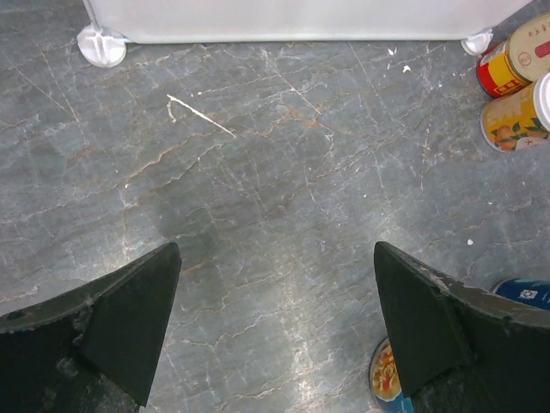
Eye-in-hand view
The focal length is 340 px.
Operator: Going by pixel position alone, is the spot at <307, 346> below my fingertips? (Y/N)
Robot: Y.
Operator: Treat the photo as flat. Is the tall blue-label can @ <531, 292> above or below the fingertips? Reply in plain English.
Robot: The tall blue-label can @ <531, 292> appears below the fingertips in the photo.
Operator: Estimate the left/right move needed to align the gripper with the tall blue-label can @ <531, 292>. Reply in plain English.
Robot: For the fingers to line up with the tall blue-label can @ <531, 292>, the hand should shift 249 mm right.
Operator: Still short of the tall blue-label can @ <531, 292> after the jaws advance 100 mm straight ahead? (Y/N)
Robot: N
